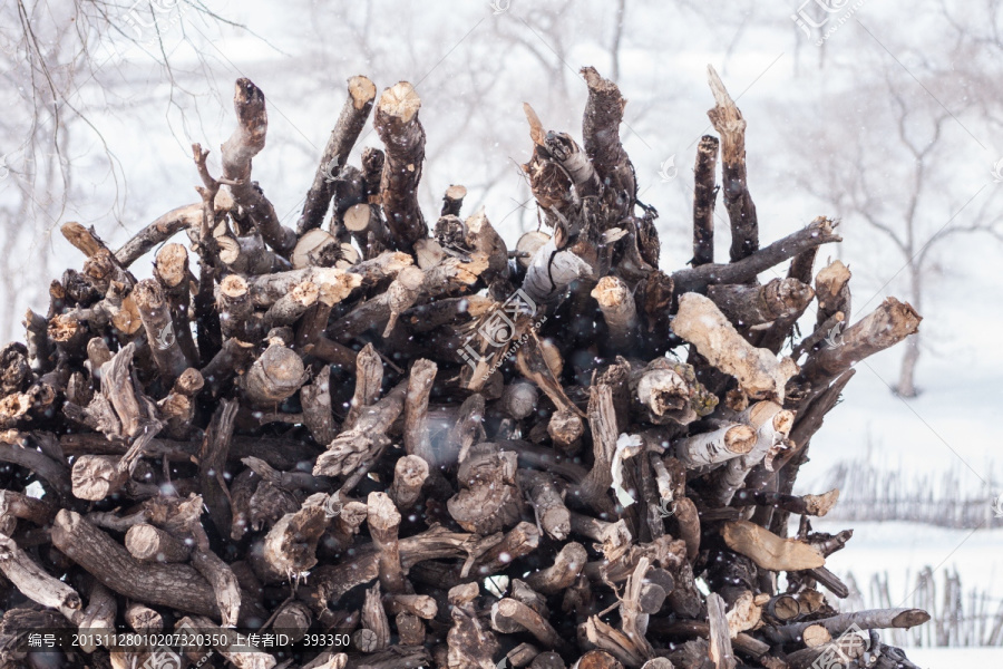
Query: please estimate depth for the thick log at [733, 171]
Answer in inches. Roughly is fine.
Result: 110
